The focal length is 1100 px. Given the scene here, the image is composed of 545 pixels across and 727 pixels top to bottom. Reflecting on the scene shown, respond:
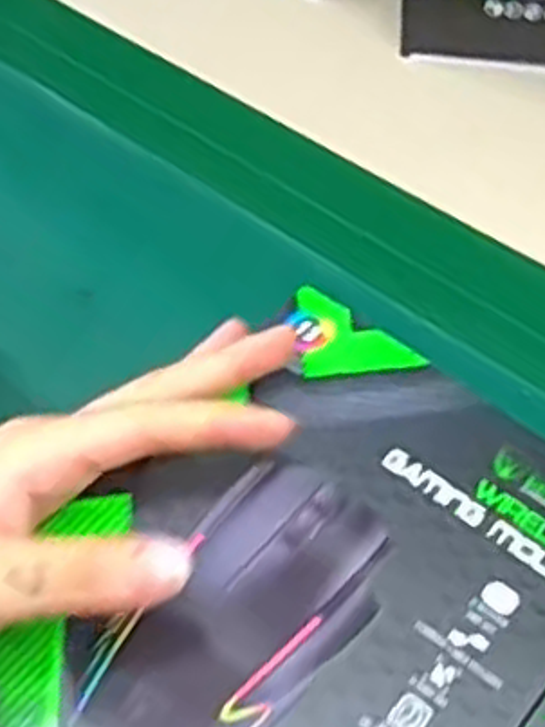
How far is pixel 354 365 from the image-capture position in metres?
0.40

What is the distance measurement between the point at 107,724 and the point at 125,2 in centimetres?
51.3

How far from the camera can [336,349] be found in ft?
1.31

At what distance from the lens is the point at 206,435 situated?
348 millimetres

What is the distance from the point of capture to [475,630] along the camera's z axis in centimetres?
33.6

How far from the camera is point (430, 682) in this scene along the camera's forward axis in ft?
1.08

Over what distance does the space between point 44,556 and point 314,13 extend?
1.553 feet

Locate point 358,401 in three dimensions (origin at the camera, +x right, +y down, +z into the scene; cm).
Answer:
(3.1, 1.3, 38.7)

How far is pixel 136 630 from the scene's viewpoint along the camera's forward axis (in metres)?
0.34

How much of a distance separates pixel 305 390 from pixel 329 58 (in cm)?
35.2

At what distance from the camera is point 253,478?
37.1cm

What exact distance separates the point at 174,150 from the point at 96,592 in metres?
0.43

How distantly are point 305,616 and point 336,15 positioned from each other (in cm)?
46.4

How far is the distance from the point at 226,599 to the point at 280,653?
0.02m

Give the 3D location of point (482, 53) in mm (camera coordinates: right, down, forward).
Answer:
(127, -187, 648)

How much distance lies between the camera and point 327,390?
0.39 m

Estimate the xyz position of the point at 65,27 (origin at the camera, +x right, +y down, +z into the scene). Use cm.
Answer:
(-13.3, -21.9, 73.4)

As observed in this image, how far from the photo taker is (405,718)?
1.059 feet
